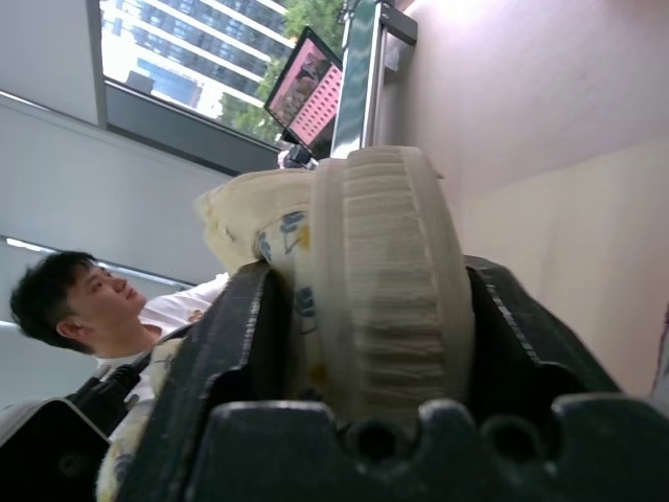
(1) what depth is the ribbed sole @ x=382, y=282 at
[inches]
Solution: roughly 2.7in
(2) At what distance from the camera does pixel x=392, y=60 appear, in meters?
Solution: roughly 0.577m
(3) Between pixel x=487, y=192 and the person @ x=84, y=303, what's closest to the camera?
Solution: pixel x=487, y=192
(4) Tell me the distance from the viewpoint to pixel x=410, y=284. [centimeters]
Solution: roughly 6.7cm
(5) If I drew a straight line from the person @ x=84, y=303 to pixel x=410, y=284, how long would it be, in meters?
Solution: roughly 0.966m
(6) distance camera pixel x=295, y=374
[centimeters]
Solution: roughly 7.4cm
